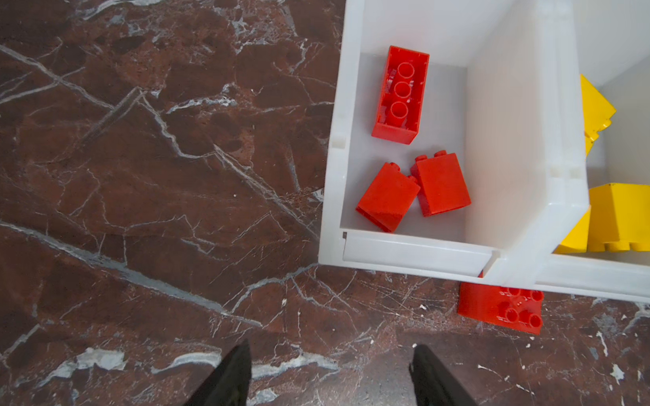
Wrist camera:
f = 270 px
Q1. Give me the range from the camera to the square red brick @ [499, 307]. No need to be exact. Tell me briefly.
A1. 0.18 meters or so.

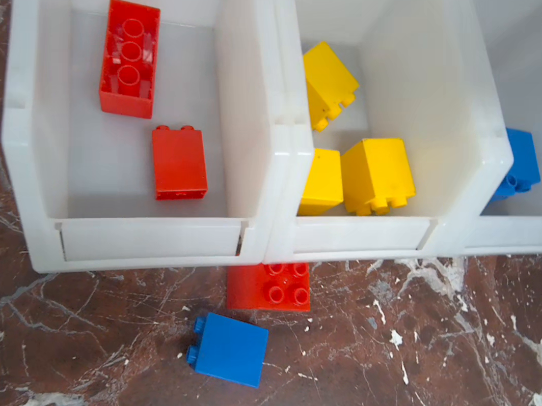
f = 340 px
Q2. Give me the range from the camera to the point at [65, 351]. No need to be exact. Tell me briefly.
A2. 0.17 meters or so.

